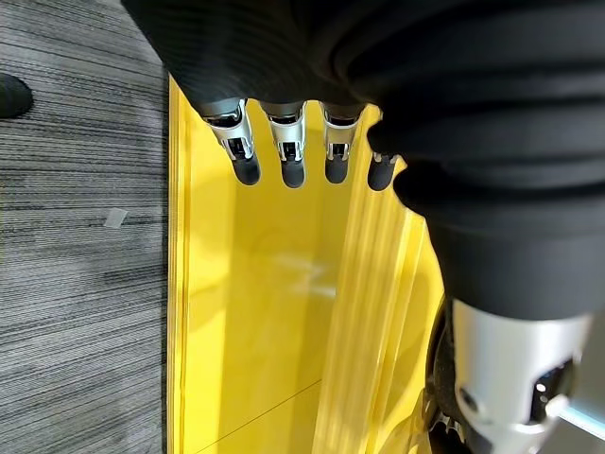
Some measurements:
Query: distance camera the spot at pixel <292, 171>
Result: 17.0 cm, roughly.
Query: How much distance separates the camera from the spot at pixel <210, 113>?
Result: The depth is 9.7 cm.
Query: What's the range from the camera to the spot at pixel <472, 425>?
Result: Estimated at 8.5 cm.
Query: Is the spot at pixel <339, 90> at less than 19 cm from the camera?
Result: yes
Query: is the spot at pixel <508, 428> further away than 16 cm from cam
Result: no
